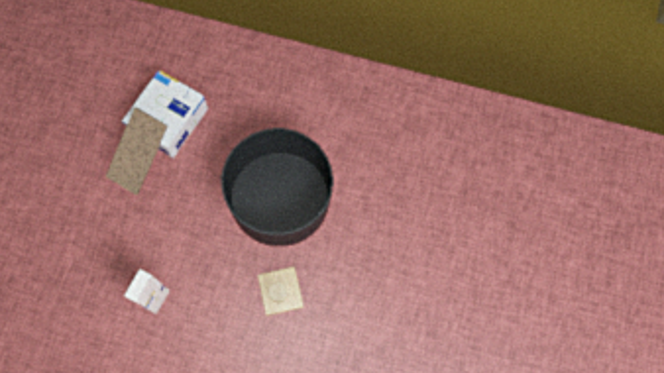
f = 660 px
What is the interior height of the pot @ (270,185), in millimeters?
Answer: 83 mm
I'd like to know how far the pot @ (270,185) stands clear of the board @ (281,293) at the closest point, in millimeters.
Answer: 36 mm
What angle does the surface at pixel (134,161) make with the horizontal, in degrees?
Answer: 29°
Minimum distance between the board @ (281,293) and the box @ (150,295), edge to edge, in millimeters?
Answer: 136 mm
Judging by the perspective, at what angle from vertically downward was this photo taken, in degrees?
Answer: 19°
